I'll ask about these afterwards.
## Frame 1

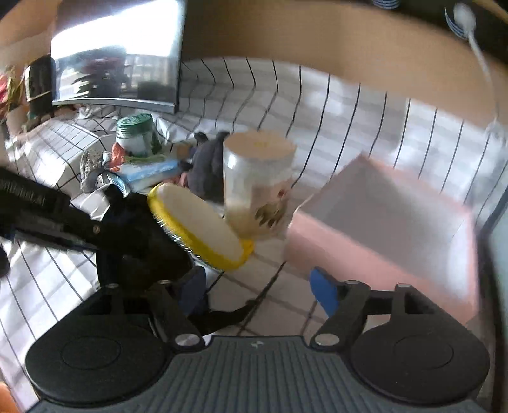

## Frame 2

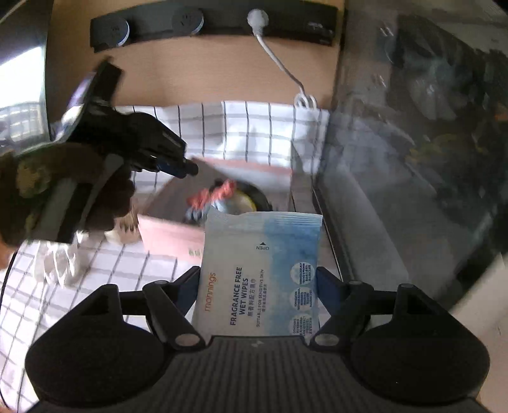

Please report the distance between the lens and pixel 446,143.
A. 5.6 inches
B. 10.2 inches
A
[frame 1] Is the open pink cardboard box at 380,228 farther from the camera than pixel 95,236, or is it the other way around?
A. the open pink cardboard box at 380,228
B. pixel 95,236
A
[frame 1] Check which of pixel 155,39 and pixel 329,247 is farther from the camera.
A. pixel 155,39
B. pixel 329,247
A
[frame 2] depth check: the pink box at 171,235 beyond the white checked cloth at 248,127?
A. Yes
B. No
B
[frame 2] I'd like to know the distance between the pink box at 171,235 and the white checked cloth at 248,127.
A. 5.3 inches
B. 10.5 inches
B
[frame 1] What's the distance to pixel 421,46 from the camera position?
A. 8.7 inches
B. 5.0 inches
A
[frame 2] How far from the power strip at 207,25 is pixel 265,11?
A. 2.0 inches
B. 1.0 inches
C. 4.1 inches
C
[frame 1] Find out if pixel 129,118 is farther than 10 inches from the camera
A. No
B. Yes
B
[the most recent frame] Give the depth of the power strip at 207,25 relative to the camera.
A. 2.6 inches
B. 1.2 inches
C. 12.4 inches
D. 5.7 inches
C
